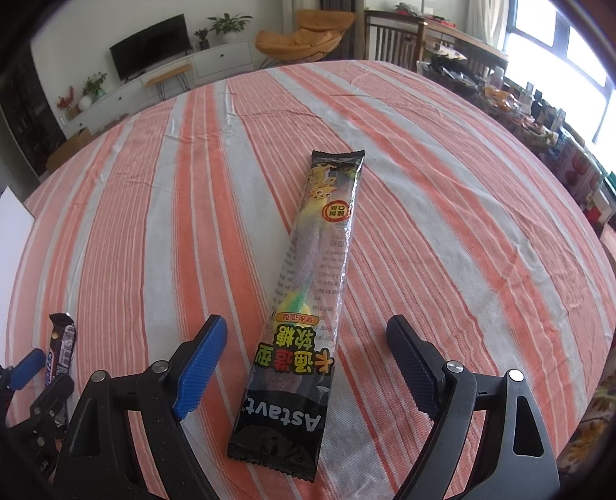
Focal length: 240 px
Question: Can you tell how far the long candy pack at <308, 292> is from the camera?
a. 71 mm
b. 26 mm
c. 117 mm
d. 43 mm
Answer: c.

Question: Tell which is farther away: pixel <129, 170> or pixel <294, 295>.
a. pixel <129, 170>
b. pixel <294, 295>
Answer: a.

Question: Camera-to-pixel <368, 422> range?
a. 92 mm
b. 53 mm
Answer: a.

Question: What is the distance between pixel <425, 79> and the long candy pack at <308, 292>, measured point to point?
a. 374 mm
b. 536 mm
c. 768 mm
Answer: b.

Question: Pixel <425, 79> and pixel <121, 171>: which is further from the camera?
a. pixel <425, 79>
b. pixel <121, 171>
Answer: a.

